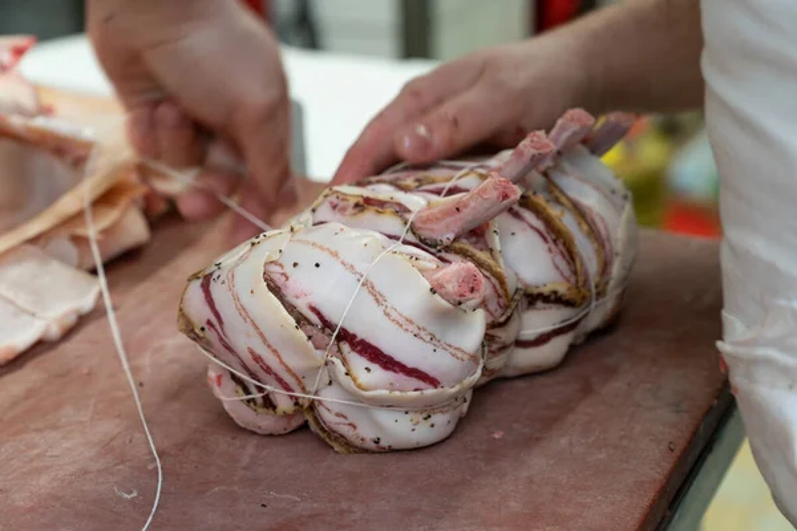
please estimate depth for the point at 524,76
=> 84.9 cm
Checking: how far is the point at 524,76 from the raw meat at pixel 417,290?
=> 20.5 cm
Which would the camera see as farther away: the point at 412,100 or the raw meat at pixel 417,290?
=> the point at 412,100
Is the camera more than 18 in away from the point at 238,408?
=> yes
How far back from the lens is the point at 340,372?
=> 70.0 cm
